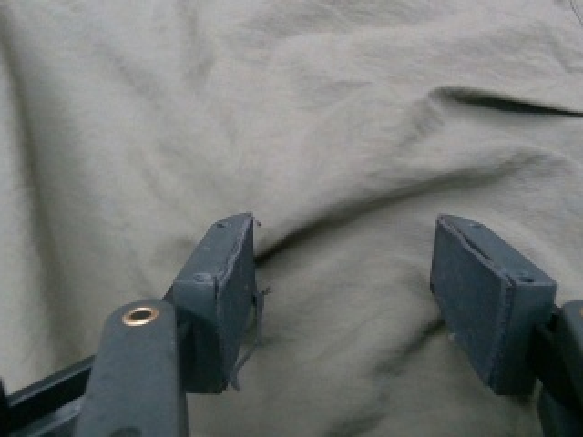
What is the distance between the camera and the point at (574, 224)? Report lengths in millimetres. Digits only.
135

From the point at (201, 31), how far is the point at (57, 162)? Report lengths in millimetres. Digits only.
89

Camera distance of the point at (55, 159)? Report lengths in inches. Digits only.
6.7

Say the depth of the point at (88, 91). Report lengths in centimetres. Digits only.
18.1

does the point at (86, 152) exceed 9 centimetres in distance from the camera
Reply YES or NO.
YES

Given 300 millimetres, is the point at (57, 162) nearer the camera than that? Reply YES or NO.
YES

